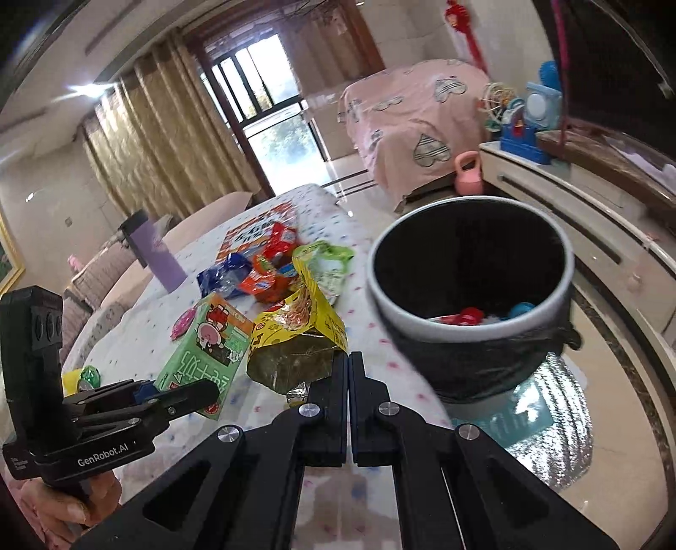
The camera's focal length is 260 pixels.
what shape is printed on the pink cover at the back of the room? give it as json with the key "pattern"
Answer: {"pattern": "hearts"}
What distance is the yellow snack wrapper at x=298, y=334 from the camera at in centimetres? A rough figure will do.
Answer: 11 cm
Kindly provide the distance between the surface at x=325, y=132 and the yellow snack wrapper at x=298, y=334. Answer in centimetres. A rough figure will do.
Answer: 369 cm
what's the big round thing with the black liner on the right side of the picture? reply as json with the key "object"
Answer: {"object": "trash can"}
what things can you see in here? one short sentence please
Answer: there's a table with snack wrappers and a purple bottle, a trash can, a covered sofa, curtains, a tv cabinet and a black gripper.
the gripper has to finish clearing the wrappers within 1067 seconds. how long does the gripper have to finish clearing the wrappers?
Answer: 1067 seconds
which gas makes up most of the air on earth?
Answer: nitrogen
